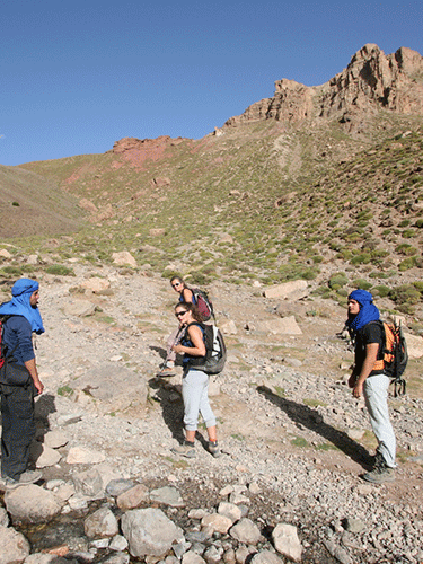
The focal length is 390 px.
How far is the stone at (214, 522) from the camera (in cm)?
447.3
